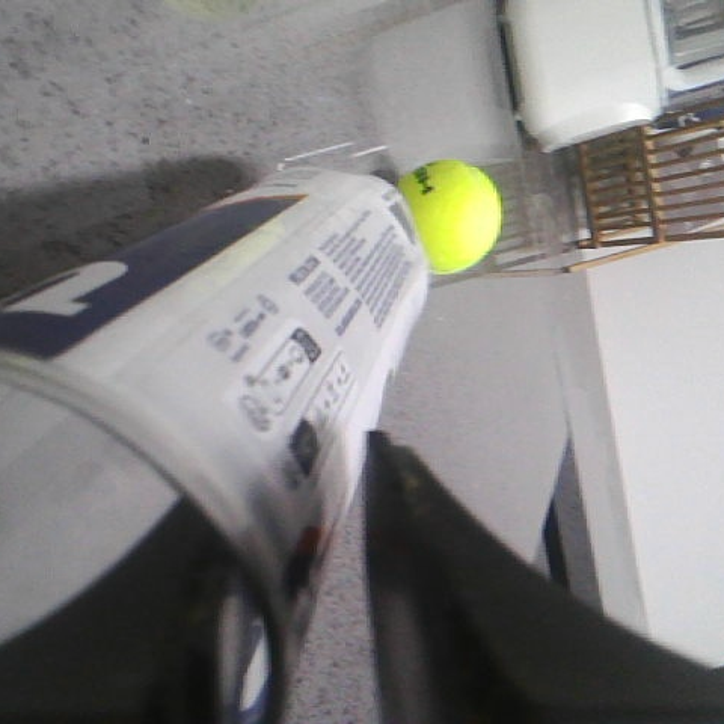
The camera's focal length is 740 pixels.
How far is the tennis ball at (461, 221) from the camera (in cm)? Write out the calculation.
Real size ≈ 6.2 cm
Edges: (437, 161), (477, 261)
Size in the image = √((477 - 437)² + (261 - 161)²) = 108 px
Distance = focal length · real size / size in the image = 740 · 6.2 / 108 = 42.5 cm
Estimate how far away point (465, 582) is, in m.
0.077
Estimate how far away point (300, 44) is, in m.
0.344
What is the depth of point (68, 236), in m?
0.196
